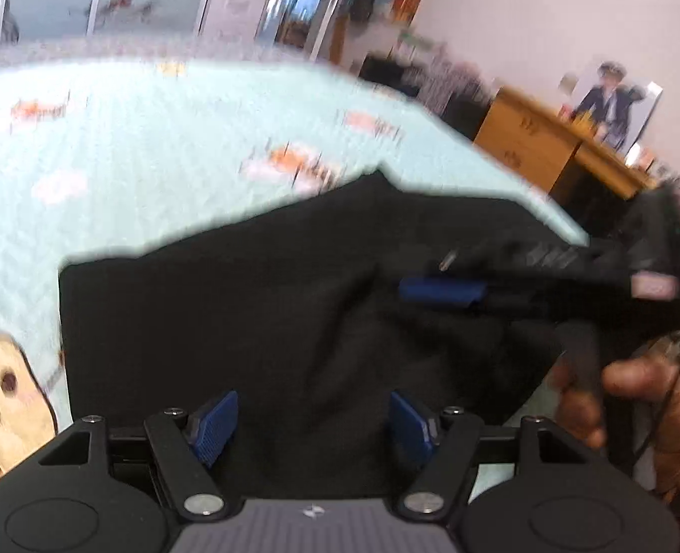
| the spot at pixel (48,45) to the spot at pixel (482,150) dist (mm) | 1654 |
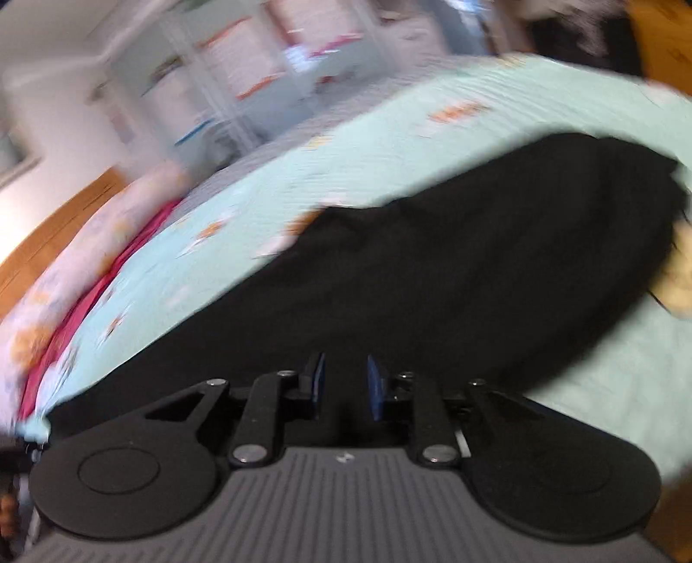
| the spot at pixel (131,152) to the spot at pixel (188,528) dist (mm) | 2728 |
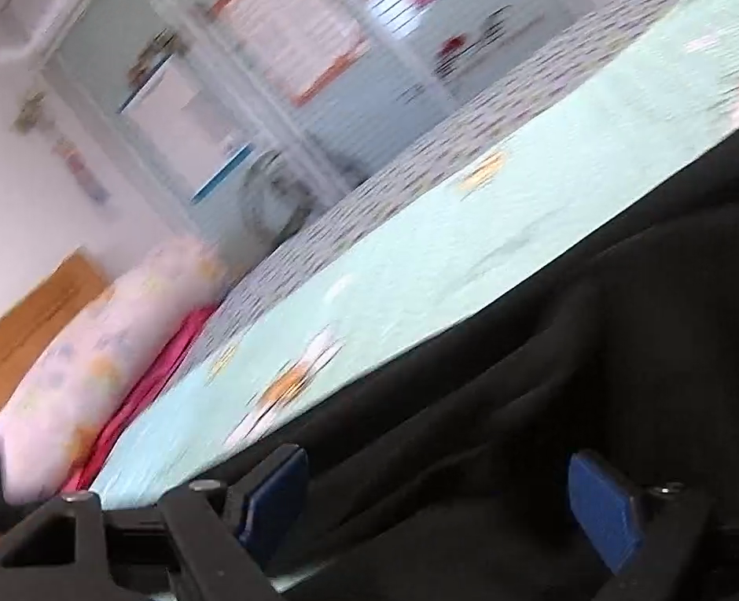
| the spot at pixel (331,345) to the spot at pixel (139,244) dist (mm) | 2163 |
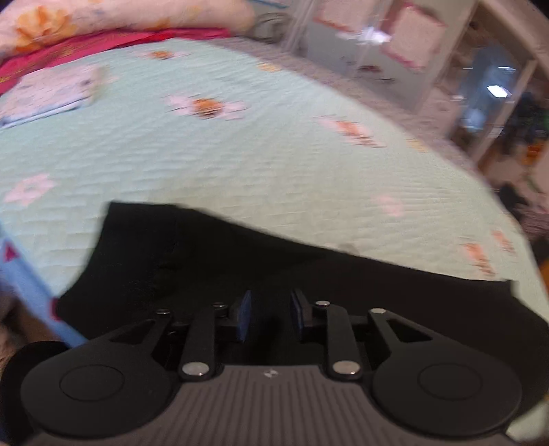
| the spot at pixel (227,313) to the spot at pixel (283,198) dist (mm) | 190 |
